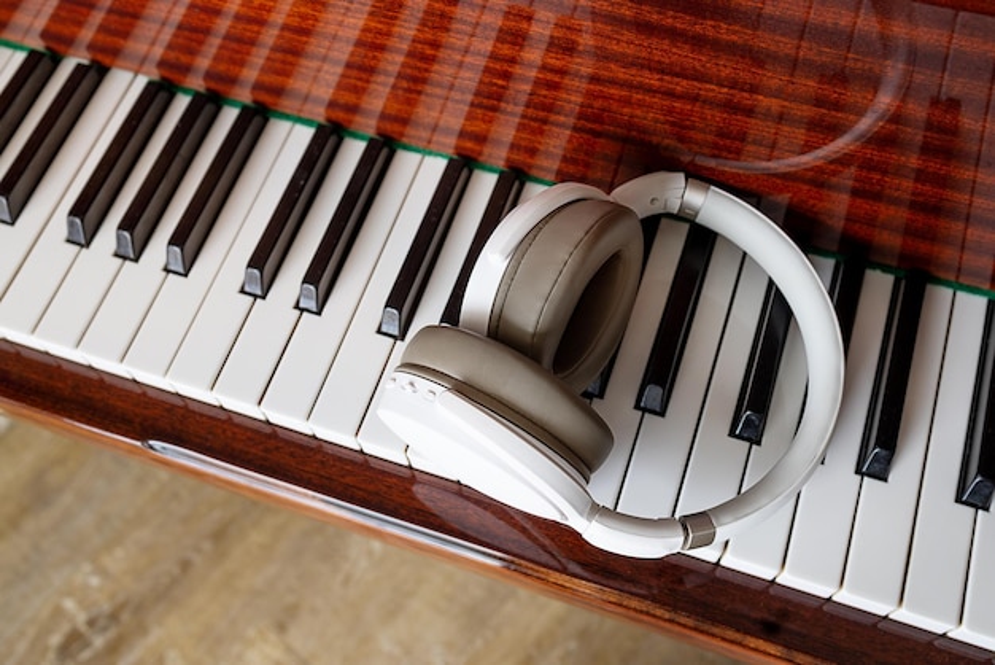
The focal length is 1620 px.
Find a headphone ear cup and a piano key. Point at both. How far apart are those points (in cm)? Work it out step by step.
Headphone ear cup: at (511, 392), depth: about 55.7 cm
Piano key: at (940, 484), depth: about 63.1 cm
Difference in the image plane: about 17.2 cm
Depth difference = 63.1 - 55.7 = 7.4 cm
Distance = sqrt(difference in the image plane^2 + depth difference^2) = sqrt(17.2^2 + 7.4^2) = 18.7 cm
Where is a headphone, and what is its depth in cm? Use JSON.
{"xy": [569, 341], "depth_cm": 62.2}
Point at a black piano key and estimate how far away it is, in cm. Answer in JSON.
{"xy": [892, 377], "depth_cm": 64.7}
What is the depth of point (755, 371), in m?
0.646
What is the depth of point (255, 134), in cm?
72.9
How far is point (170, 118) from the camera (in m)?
0.742
